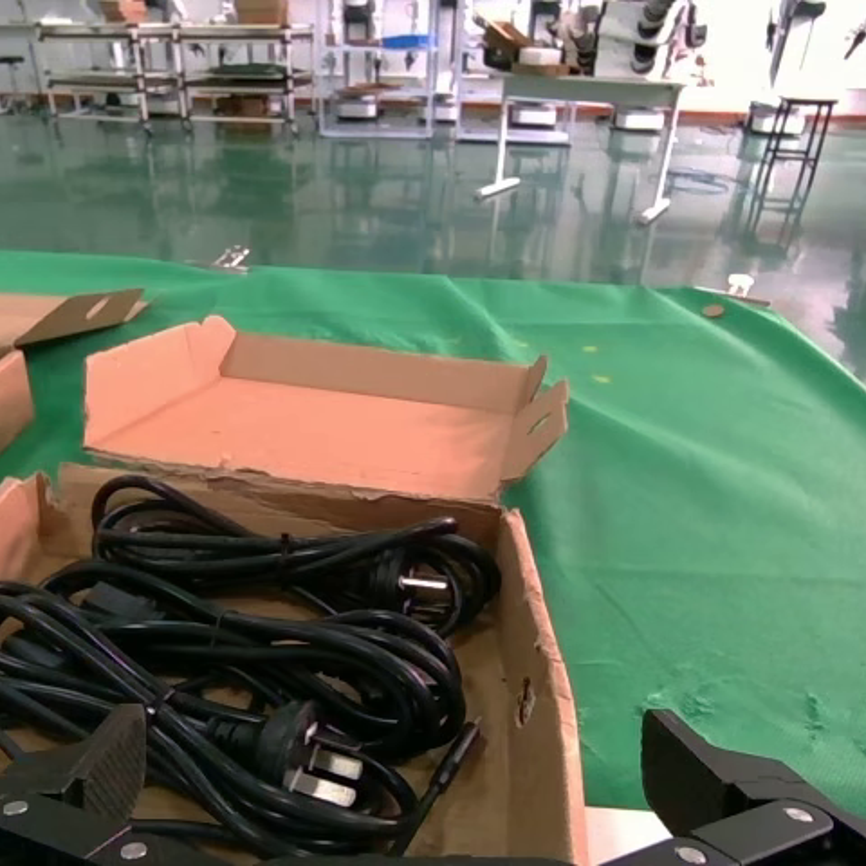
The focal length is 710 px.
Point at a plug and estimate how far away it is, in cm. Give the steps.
Position in the image: (282, 749)
Edges: (221, 720), (362, 766)
Span in the image = sqrt((362 - 221)^2 + (766 - 720)^2) = 148 px
Real span: about 5.3 cm
Distance from the camera = focal length * real span / span in the image = 710 * 5.3 / 148 = 25.4 cm
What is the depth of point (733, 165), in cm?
402.8
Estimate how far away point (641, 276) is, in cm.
265.9
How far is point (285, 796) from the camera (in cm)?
22.4
